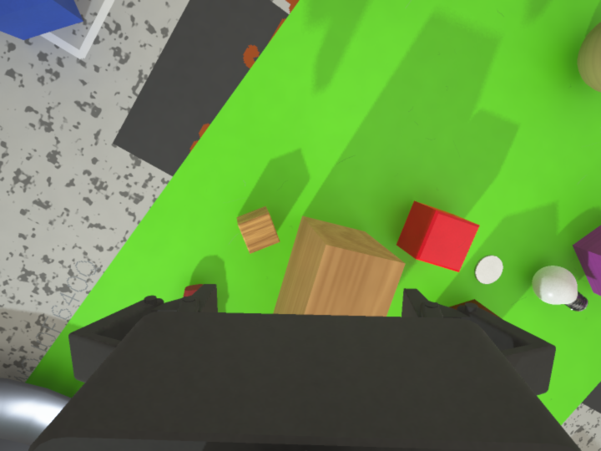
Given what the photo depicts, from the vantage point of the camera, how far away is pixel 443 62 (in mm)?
224

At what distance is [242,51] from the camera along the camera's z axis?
0.669 feet

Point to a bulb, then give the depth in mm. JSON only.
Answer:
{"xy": [558, 288], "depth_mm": 250}

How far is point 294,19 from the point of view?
0.204 m

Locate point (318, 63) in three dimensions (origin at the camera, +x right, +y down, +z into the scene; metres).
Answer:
(0.009, -0.084, 0.212)

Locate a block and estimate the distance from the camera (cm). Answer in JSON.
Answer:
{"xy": [257, 230], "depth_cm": 21.1}

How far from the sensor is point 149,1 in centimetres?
19.1

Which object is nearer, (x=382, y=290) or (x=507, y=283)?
(x=382, y=290)

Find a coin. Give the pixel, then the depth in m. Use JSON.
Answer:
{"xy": [488, 269], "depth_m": 0.261}

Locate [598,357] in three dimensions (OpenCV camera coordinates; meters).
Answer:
(0.221, 0.098, 0.302)

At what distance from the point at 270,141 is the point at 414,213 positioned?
9.3cm

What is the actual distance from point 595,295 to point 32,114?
0.363 m

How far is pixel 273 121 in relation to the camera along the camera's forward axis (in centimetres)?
21.5

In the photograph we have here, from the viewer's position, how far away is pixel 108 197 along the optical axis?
0.210m

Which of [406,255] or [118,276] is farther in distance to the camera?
[406,255]

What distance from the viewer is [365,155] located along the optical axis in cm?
22.9

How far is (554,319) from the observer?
28.5 centimetres

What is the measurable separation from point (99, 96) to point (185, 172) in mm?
53

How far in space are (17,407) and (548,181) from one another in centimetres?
33.3
